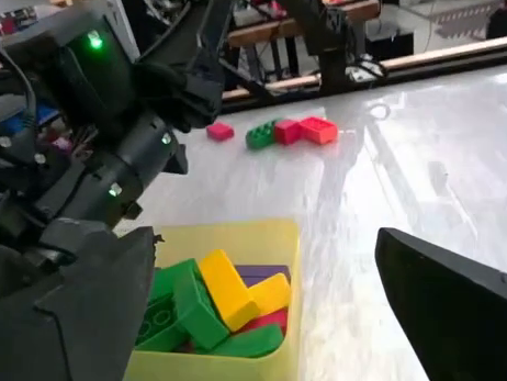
The depth of the green block @ (195, 313) is 9.4 in.
The breadth of the green block @ (195, 313) is about 1.0 in.
From one end to the other, the green block @ (195, 313) is roughly 2.3 in.
Of the two, the yellow tray and the green studded plastic brick @ (259, 135), the farther is the green studded plastic brick.
